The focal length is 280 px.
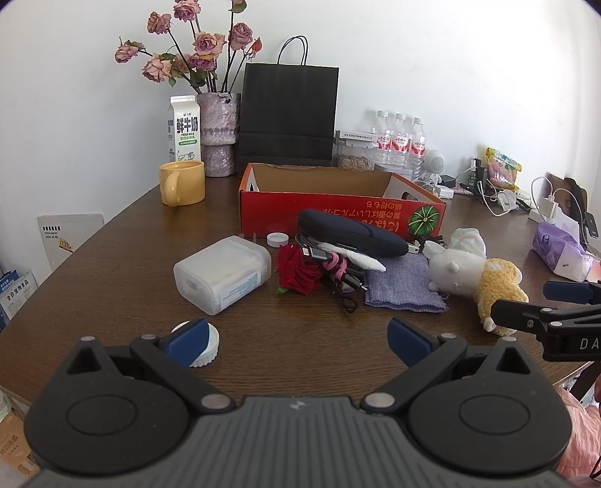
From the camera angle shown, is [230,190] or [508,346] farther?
[230,190]

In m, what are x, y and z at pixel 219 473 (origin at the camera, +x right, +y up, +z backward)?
(-0.014, -0.039, -0.036)

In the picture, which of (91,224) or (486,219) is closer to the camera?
(486,219)

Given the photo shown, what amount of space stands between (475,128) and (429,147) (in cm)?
22.3

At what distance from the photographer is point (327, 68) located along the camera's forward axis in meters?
0.614

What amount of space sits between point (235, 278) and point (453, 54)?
100.6cm

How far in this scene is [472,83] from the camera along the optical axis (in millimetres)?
720

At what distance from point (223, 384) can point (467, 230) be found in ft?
1.154

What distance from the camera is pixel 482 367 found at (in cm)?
6.7

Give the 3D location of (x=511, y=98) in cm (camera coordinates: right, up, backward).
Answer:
(82.8, 59.5, -73.6)

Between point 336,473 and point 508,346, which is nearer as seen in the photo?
point 336,473

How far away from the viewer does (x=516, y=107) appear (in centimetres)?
75.1

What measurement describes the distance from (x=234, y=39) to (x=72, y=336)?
0.662 m

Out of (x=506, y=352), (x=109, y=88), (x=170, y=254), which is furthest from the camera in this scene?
(x=109, y=88)

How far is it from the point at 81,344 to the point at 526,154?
4.465ft

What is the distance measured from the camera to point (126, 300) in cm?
25.1

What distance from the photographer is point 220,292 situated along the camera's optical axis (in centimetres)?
24.0

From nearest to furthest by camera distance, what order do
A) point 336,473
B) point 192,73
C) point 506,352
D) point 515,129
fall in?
point 336,473
point 506,352
point 192,73
point 515,129

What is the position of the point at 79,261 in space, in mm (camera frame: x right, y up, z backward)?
(-308, -15, -306)

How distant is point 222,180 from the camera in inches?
27.65

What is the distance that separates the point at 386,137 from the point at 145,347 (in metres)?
0.851

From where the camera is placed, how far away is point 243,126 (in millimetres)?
682

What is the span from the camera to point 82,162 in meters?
0.759
